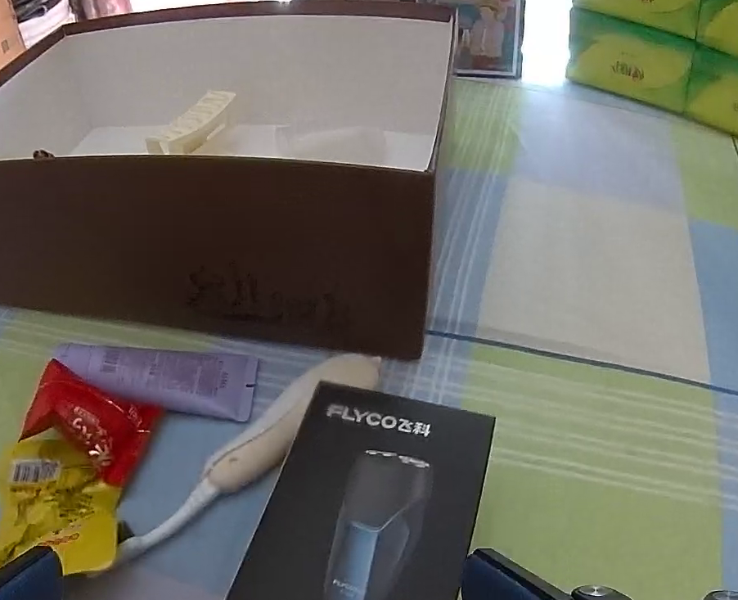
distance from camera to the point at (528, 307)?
About 14.3 inches.
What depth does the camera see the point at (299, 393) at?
About 11.8 inches.
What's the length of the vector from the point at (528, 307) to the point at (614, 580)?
About 6.7 inches.
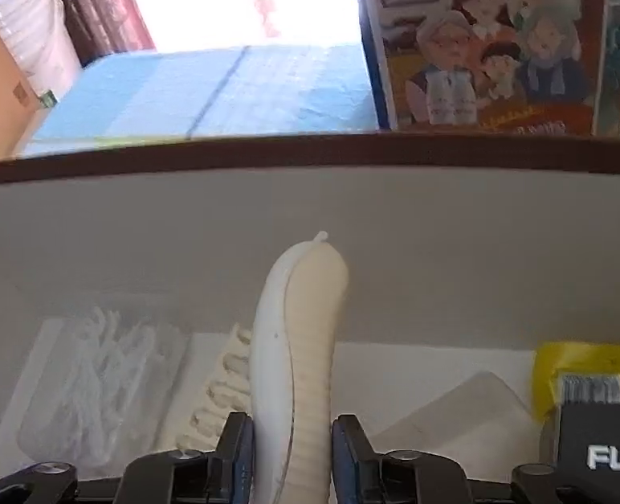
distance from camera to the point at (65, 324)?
About 12.1 inches.
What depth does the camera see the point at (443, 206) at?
About 7.3 inches.
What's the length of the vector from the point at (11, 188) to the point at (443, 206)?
About 6.7 inches.
